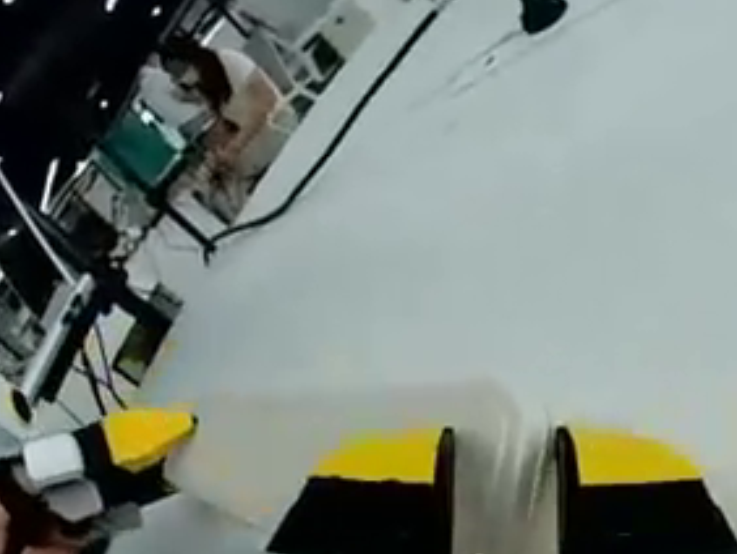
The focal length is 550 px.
Ranking the point at (419, 244) and the point at (416, 124) by depth, the farther comes out as the point at (416, 124).
Measured from the camera, the point at (591, 24) is 30.5 centimetres away.
Relative to the camera, the point at (92, 304) sits at a depth of 68.1 centimetres.
From where the picture was taken, the point at (424, 231) is about 30.4 centimetres away.
The point at (591, 24) and the point at (419, 244) sit about 18.1 centimetres from each other.
